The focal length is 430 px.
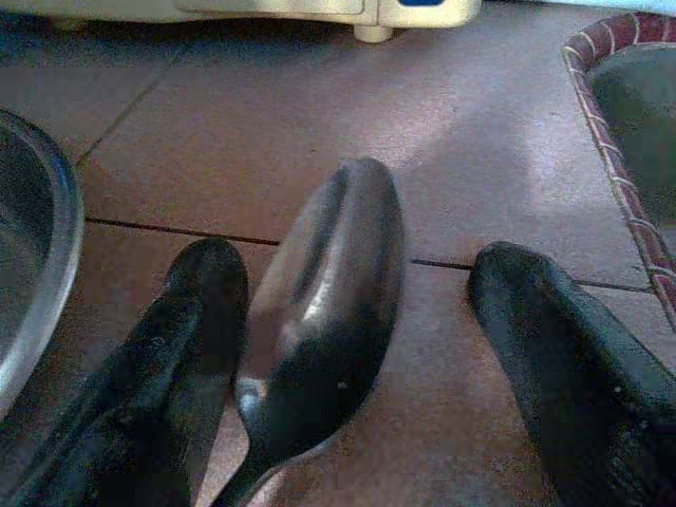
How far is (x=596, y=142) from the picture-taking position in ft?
0.523

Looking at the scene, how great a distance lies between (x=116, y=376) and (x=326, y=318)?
3.5 centimetres

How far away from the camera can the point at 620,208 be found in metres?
0.136

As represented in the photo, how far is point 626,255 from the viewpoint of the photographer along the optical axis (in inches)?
4.85

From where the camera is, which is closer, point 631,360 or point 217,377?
point 631,360

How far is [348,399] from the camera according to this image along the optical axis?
0.276 feet

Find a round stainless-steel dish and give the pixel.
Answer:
(32,275)

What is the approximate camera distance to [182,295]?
79 millimetres

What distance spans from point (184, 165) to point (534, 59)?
0.164m

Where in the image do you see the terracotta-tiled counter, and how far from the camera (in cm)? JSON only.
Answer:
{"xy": [318, 127], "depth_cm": 16.0}

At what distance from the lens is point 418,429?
9.1cm

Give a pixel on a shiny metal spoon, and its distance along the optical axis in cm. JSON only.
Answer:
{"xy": [322, 318], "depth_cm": 7.9}

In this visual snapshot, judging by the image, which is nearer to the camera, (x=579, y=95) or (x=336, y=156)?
(x=336, y=156)

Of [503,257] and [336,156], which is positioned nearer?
[503,257]

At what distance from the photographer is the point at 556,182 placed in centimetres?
14.3

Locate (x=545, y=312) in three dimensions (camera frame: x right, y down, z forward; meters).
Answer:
(0.037, 0.010, 0.077)

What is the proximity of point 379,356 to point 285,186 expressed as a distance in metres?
0.072

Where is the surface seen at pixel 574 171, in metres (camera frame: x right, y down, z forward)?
(0.081, -0.029, 0.147)

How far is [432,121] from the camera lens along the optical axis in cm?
16.3

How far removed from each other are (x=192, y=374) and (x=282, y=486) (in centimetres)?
3.1
